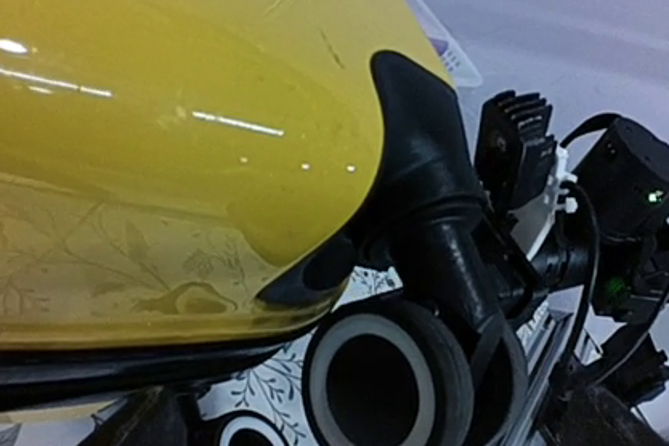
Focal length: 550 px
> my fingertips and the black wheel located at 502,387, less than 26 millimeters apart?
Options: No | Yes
No
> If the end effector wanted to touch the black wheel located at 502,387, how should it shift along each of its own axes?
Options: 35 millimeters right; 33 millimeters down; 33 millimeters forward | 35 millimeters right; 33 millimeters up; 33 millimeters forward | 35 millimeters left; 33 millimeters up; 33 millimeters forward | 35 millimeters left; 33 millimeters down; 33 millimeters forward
35 millimeters right; 33 millimeters down; 33 millimeters forward
